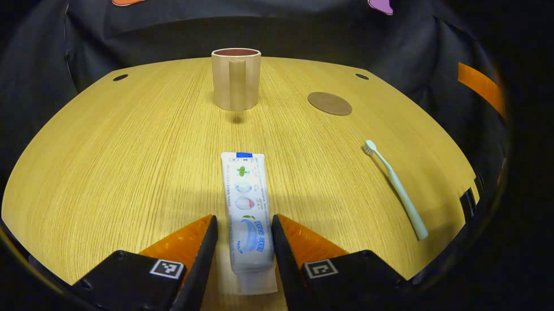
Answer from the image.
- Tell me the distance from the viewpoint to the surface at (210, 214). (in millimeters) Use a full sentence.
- The estimated depth of the surface at (210, 214) from the camera is 138 mm.
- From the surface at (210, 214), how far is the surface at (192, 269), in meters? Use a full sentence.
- Taking depth into account, the surface at (210, 214) and the surface at (192, 269) are 0.072 m apart.
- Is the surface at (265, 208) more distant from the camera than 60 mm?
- yes
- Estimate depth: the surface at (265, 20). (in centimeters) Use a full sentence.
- Looking through the camera, the surface at (265, 20) is about 42.5 cm away.
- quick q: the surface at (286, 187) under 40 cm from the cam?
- yes
